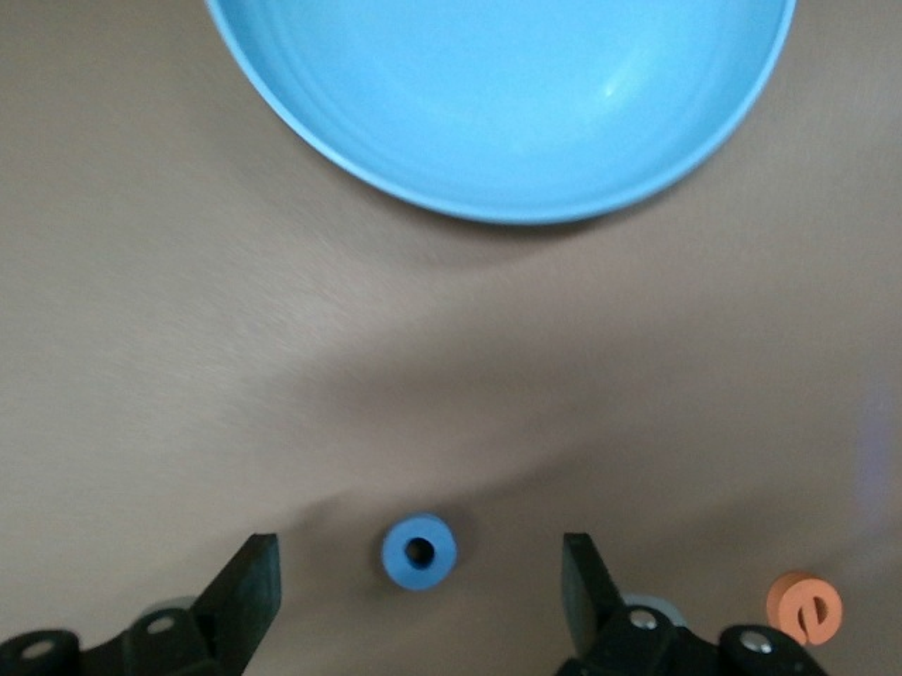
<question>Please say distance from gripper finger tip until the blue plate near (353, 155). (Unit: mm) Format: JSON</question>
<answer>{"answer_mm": 127}</answer>
